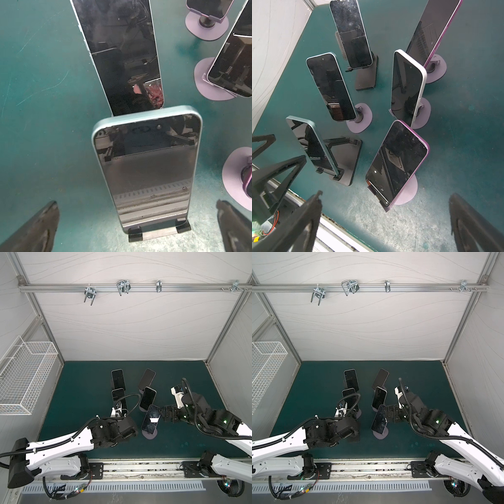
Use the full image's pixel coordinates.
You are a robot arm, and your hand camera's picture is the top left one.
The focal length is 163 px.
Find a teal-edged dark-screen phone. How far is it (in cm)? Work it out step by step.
Pixel: (146, 171)
Edges: (106, 182), (196, 167)
Apparent size = √((196 − 106)² + (182 − 167)²) = 91 px
Real size ≈ 7.0 cm
Depth = focal length × real size ÷ apparent size = 163 × 7.0 ÷ 91 = 12.5 cm
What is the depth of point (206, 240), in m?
0.224
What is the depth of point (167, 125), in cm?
10.1
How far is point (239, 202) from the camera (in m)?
0.236
